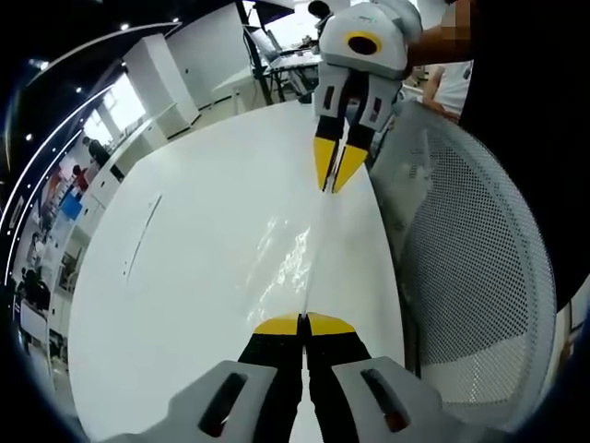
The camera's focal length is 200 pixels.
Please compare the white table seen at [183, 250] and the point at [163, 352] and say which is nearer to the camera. the point at [163, 352]
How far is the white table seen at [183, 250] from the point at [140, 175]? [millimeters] roughly 711 millimeters
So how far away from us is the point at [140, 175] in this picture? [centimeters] roughly 69.9 centimeters
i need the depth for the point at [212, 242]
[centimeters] roughly 34.5 centimeters
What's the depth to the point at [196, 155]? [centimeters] roughly 59.2 centimeters
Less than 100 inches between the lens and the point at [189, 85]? no
